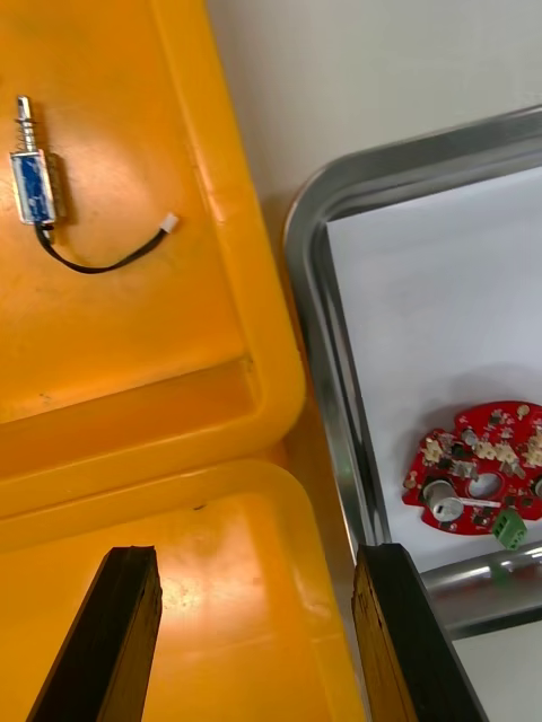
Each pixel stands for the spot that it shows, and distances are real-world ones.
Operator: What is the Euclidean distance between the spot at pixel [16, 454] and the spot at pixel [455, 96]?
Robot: 257 mm
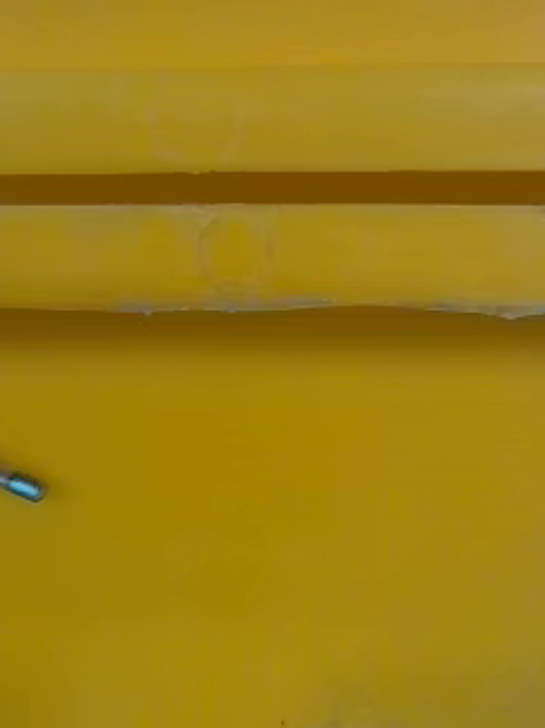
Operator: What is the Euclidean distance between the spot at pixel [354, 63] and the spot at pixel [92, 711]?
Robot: 164 mm
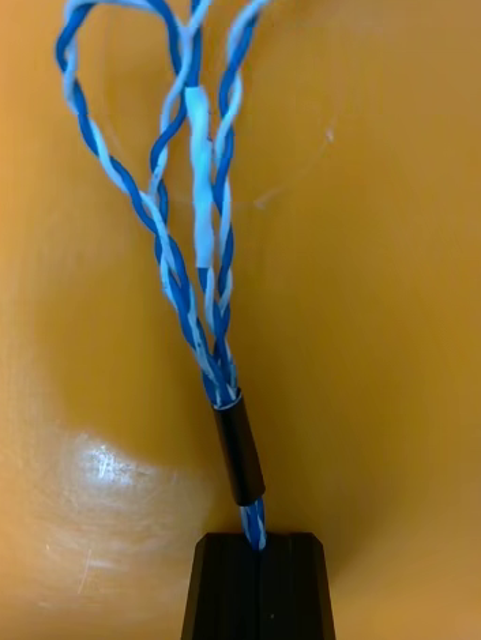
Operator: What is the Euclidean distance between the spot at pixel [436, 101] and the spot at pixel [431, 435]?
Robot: 57 mm
